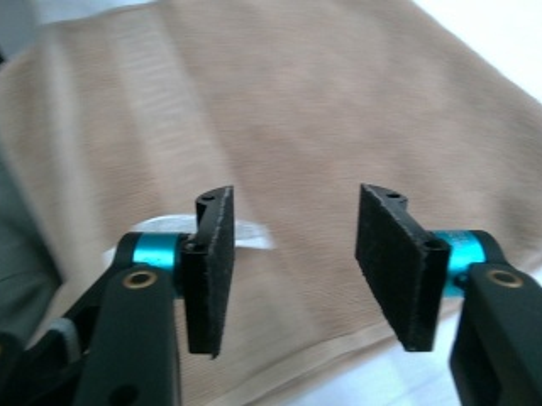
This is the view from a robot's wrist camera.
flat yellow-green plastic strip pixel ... Not in frame.
